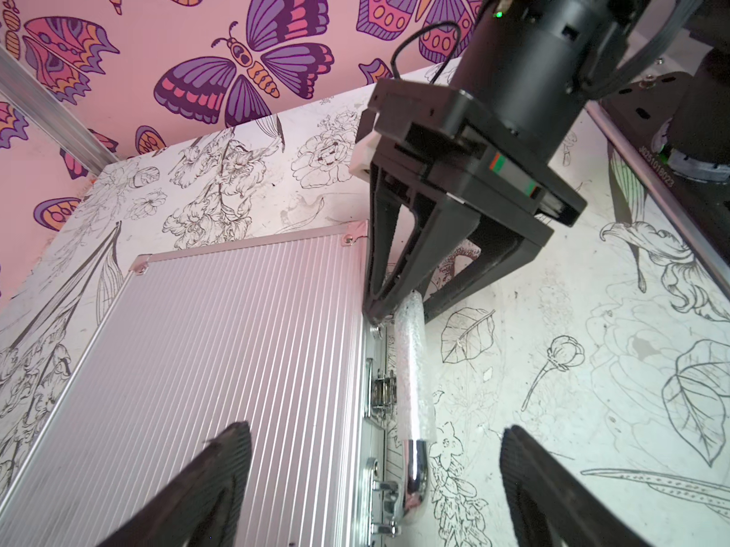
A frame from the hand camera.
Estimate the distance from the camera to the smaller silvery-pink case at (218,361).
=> 18.5cm
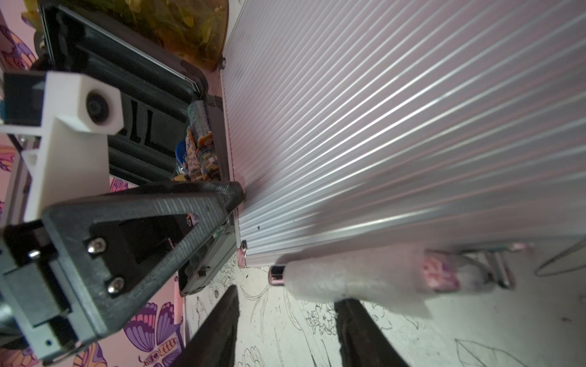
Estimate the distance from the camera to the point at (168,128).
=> 42.8cm
